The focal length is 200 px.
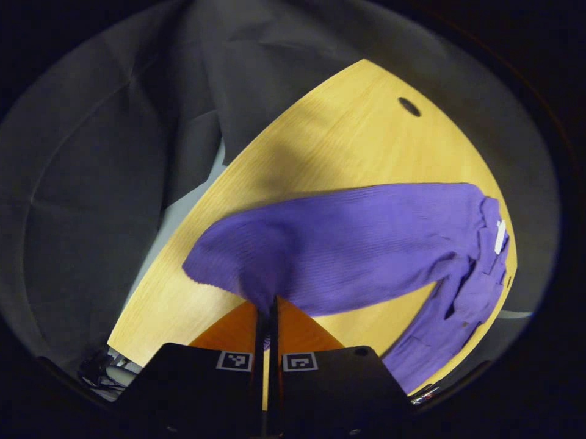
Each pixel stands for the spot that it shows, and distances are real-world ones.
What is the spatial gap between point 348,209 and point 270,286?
0.364 ft

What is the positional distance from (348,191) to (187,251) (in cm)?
16.4

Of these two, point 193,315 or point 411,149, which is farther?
point 411,149

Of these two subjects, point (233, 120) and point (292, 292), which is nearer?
point (292, 292)

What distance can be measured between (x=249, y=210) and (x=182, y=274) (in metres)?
0.085

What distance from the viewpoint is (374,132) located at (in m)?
0.224

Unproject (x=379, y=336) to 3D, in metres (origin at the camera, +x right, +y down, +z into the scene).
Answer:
(0.117, 0.163, 0.187)

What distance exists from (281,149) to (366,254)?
0.147 meters

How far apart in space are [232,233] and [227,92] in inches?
23.14

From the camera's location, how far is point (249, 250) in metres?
0.147

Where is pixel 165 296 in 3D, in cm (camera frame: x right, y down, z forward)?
(-10.8, 7.6, 12.9)

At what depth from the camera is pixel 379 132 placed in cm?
22.6

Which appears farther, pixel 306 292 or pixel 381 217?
pixel 381 217

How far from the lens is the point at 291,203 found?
0.556 feet

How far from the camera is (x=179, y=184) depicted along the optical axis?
0.543m

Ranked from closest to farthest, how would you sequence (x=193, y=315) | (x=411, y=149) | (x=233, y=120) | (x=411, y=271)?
(x=193, y=315)
(x=411, y=271)
(x=411, y=149)
(x=233, y=120)

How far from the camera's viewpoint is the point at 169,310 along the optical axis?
12.8 cm

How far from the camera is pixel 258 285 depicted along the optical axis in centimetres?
13.7

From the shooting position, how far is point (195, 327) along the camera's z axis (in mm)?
132

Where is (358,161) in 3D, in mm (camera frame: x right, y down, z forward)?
(76, -74, 206)

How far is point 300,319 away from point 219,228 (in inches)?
3.89

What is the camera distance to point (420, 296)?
209mm

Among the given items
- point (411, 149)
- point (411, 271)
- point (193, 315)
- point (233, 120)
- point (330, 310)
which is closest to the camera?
point (193, 315)
